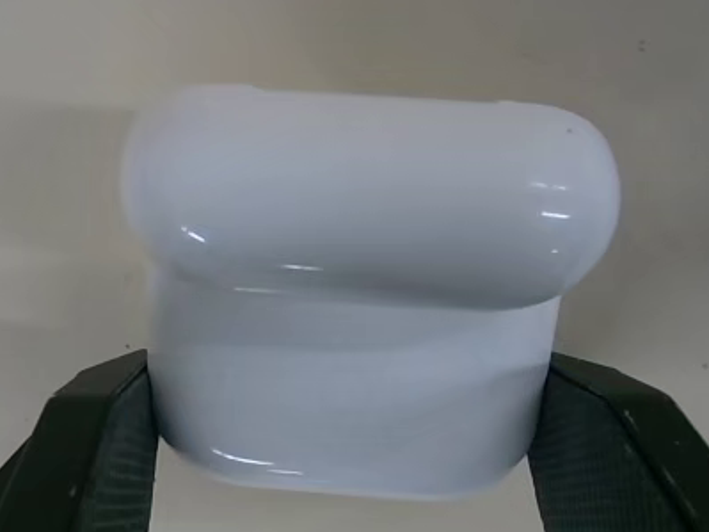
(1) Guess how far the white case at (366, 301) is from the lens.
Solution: ~0.077m
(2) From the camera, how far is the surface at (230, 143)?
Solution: ~0.069m
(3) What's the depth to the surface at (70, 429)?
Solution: ~0.068m
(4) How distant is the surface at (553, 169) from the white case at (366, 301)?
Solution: ~0.023m
